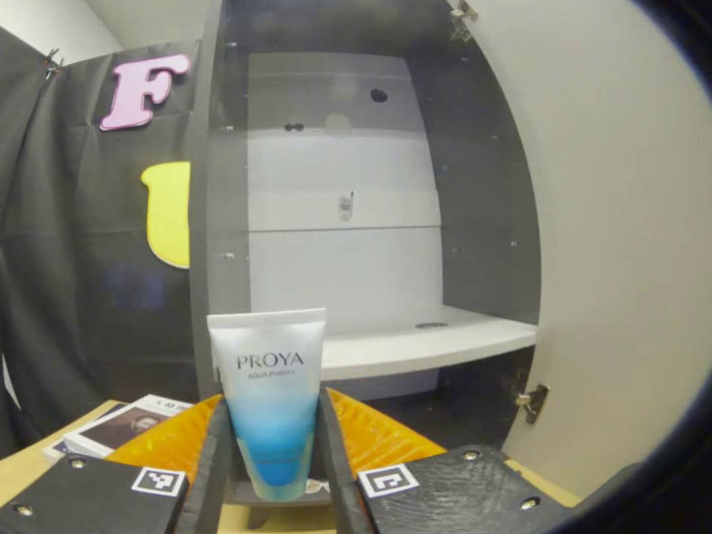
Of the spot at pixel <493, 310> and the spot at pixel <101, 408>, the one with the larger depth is the spot at pixel <101, 408>.
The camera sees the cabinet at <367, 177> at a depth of 16 cm.
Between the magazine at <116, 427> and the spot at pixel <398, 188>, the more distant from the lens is the spot at pixel <398, 188>.
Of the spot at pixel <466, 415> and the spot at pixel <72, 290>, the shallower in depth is the spot at pixel <466, 415>.
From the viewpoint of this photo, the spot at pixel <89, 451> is 7 cm away.
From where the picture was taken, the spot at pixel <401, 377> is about 15 cm away.
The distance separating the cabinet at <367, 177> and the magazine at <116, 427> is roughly 19 cm.
